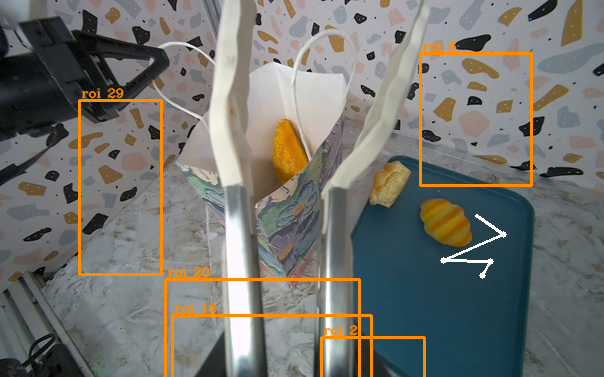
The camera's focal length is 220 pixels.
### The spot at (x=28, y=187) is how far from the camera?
approximately 17.1 in

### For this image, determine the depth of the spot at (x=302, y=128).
approximately 14.8 in

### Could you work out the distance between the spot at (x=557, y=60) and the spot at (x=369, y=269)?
approximately 17.2 in

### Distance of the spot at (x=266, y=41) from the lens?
approximately 24.6 in

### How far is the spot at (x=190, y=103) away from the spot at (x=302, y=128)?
approximately 19.1 in

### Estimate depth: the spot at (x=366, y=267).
approximately 16.0 in

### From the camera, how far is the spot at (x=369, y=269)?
approximately 15.9 in

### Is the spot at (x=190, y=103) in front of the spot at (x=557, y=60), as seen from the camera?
no

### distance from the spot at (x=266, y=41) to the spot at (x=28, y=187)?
approximately 24.9 in

